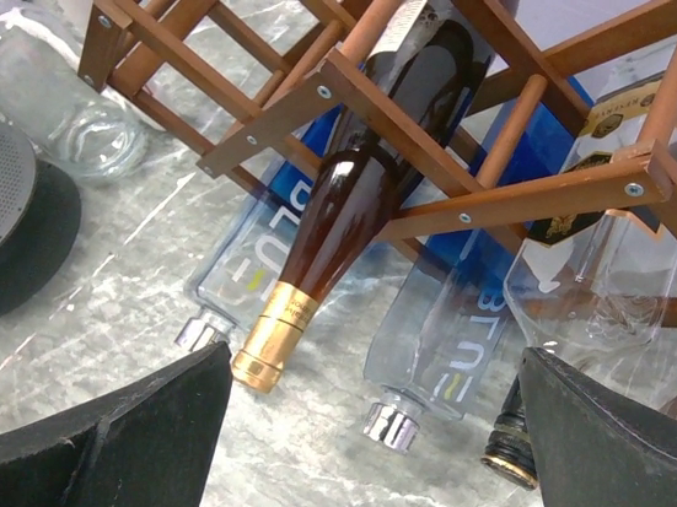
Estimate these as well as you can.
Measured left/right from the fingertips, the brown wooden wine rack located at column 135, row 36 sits 0.15 m to the left.
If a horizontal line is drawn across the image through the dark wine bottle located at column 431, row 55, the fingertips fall below it.
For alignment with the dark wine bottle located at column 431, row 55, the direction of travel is right.
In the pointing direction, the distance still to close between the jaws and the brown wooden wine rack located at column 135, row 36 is 0.25 m.
